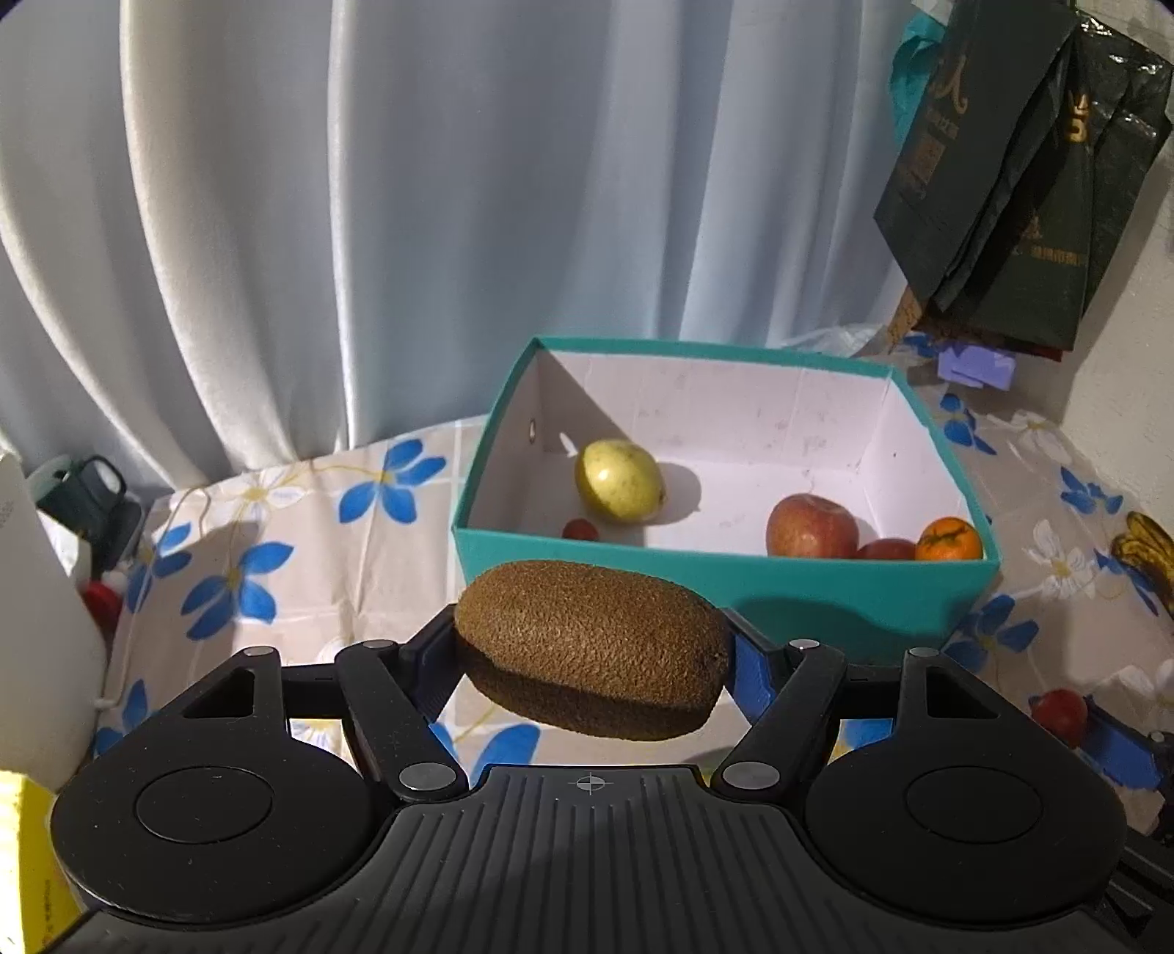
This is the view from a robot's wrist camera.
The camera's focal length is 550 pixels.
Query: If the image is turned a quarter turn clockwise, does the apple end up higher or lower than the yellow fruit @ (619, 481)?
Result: Lower
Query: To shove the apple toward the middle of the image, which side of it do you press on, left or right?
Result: Right
